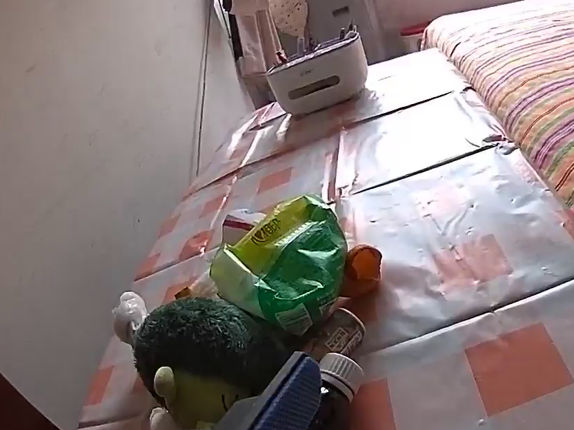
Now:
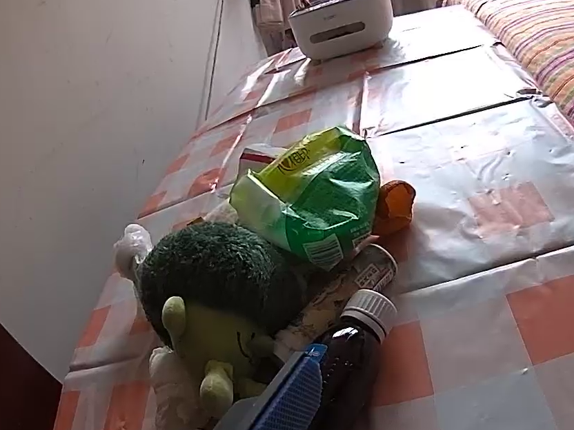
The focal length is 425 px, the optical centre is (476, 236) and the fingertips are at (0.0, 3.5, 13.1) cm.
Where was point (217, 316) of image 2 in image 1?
[202, 382]
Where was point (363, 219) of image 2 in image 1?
[329, 287]
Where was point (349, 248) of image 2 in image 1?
[317, 314]
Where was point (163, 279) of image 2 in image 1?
[154, 349]
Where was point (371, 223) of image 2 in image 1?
[338, 289]
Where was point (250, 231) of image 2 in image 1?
[228, 303]
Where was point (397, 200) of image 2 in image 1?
[364, 263]
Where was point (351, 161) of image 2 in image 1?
[318, 230]
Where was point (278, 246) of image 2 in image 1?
[254, 315]
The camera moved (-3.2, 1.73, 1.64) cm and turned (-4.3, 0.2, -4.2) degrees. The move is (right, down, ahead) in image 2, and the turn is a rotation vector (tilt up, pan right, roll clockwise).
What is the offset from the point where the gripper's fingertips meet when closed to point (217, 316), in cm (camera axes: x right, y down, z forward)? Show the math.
Match in image 1: (202, 382)
Lens distortion: too large to triangulate
Estimated depth ≈ 20.1 cm
Right of the camera ≈ -14.4 cm
Down from the camera ≈ 4.4 cm
Offset = (right, down, depth) − fingertips = (-14.4, 4.4, 20.1) − (0.0, 3.5, 13.1) = (-14.4, 0.9, 7.0) cm
If I closed now, would that point be between the fingertips? no
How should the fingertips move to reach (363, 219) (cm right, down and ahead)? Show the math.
Match in image 1: (329, 287)
Lens distortion: too large to triangulate
Estimated depth ≈ 26.9 cm
Right of the camera = (x − centre x) × depth / focal length = (363 − 476) × 26.9 / 425 = -7.2 cm
Down from the camera = (y − centre y) × depth / focal length = (219 − 236) × 26.9 / 425 = -1.1 cm
Offset = (right, down, depth) − fingertips = (-7.2, -1.1, 26.9) − (0.0, 3.5, 13.1) = (-7.2, -4.6, 13.8) cm
If I closed now, would that point be between the fingertips? no
